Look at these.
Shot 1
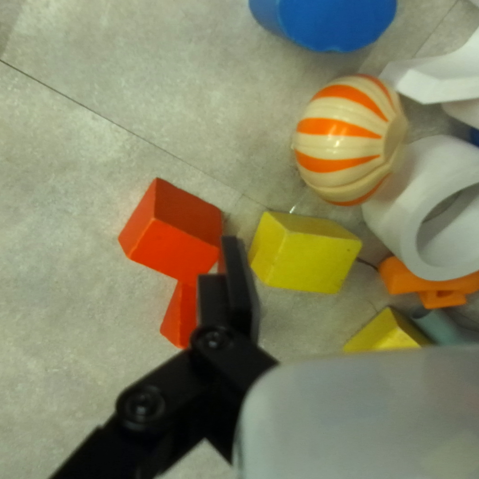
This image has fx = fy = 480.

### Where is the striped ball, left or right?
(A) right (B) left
(A)

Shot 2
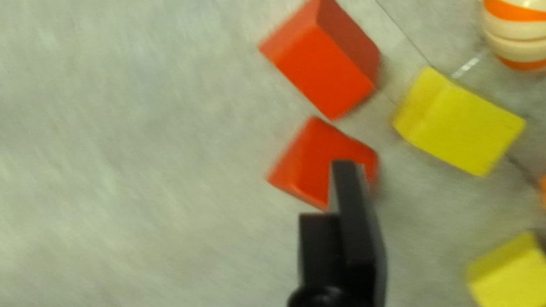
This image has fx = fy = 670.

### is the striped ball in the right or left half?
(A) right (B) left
(A)

